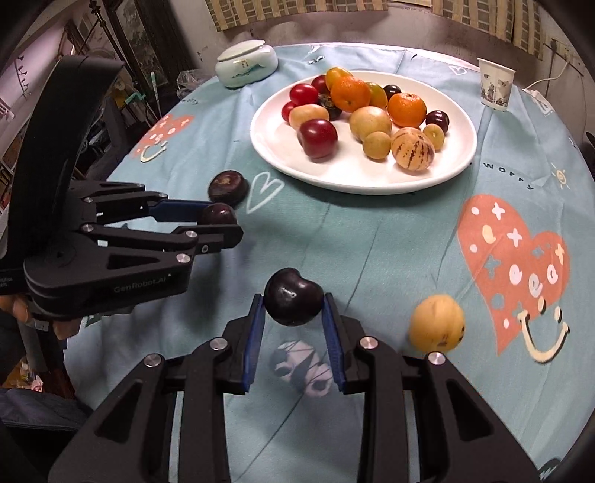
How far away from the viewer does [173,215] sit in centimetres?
15.6

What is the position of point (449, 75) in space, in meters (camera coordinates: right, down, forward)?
(0.298, -0.322, 0.272)

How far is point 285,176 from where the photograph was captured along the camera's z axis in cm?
21.9

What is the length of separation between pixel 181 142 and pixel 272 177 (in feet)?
0.71

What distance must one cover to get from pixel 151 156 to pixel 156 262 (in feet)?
1.14

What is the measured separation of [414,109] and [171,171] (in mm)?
323

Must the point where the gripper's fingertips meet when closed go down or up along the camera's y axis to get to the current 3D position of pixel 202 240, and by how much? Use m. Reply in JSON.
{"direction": "up", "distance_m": 0.038}

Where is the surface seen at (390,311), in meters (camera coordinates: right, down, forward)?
(0.066, 0.048, 0.143)

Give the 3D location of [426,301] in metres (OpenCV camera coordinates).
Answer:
(0.080, 0.036, 0.119)

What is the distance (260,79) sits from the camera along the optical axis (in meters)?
0.38

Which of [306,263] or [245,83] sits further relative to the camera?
[245,83]

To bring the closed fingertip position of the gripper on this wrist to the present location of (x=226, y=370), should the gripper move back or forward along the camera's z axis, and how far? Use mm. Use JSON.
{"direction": "back", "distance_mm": 61}

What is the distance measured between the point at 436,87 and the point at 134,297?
0.46 metres

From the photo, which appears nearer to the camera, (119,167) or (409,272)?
(409,272)

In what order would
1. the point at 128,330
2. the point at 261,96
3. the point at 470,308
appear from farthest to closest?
the point at 261,96 → the point at 128,330 → the point at 470,308

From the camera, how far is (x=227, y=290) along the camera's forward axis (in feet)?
0.59

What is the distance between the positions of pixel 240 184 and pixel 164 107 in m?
1.71

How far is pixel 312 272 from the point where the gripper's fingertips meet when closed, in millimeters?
46

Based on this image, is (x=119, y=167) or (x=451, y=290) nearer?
(x=451, y=290)

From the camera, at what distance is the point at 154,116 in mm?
1400

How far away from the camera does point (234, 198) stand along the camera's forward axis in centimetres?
21.6

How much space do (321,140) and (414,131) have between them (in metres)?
0.09

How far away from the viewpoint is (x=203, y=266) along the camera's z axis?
0.639 feet

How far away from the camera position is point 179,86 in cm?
100.2

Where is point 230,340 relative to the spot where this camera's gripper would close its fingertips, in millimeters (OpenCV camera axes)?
(-27, 3, -46)

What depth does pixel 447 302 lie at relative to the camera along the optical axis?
0.364 ft

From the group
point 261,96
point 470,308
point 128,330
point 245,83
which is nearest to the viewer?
point 470,308
